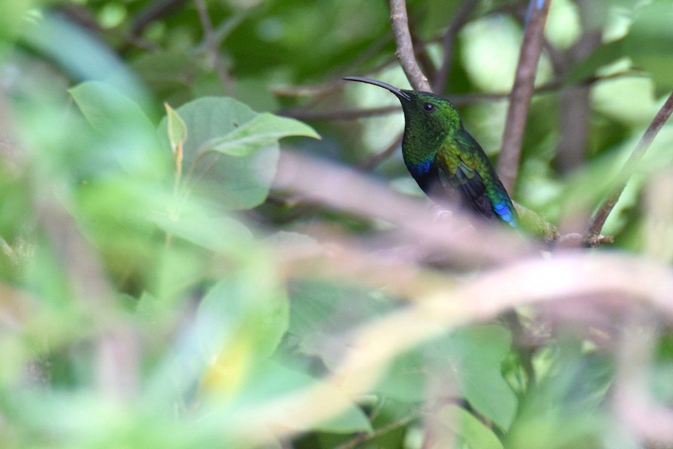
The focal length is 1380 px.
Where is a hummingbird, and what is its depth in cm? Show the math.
Pixel: (446, 155)
Opposite edges: (353, 75), (512, 226)
Apparent size = sqrt((512 - 353)**2 + (226 - 75)**2) = 219 px
Real size ~ 9.6 cm
Depth = focal length * real size / apparent size = 1380 * 9.6 / 219 = 60.5 cm
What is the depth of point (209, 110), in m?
0.431
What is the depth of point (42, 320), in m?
0.325
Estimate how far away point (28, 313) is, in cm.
32.7
